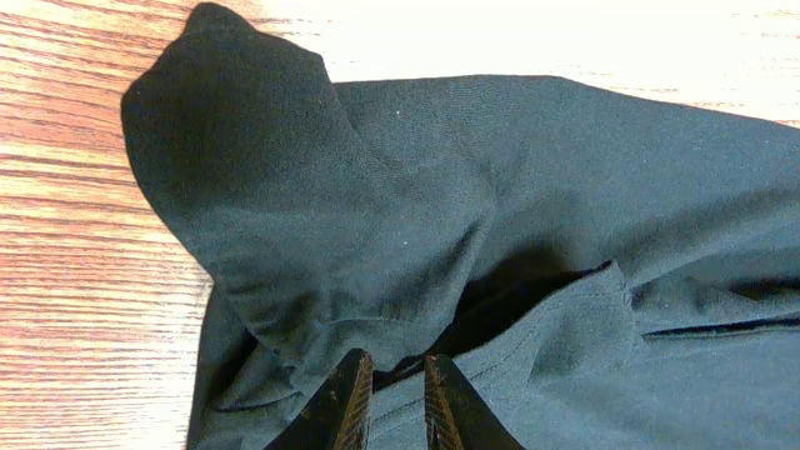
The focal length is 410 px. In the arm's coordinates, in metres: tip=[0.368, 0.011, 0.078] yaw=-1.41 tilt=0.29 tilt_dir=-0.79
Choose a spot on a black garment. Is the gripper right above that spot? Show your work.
Black garment: at (376, 201)
Going straight down, the gripper lands at: (354, 254)
Offset right in the image ≈ 0.009 m
Offset up in the image ≈ 0.023 m
Image right, in the arm's axes = (cos(yaw), sin(yaw)) = (cos(-1.41), sin(-1.41)) = (0.160, -0.987)
Image up, in the arm's axes = (-sin(yaw), cos(yaw)) = (0.987, 0.160)
Move = offset right × image right + offset up × image up = 0.009 × (0.160, -0.987) + 0.023 × (0.987, 0.160) = (0.024, -0.005) m
New position = tip + move = (0.368, 0.011) + (0.024, -0.005) = (0.392, 0.006) m
Length of the move = √(0.024² + (-0.005)²) = 0.025 m
Lined up (within 0.02 m)? 0.025 ≥ 0.02, so no
